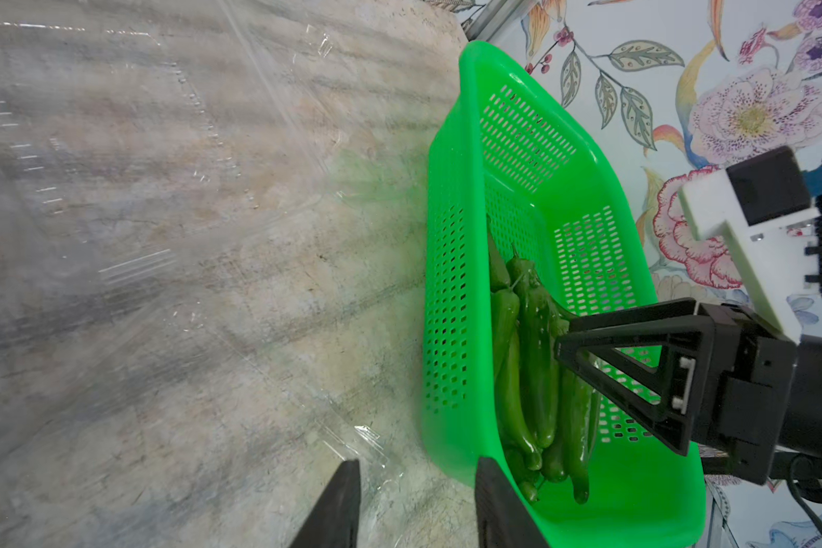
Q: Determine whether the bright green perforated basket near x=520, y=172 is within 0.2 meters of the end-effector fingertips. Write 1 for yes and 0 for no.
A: 0
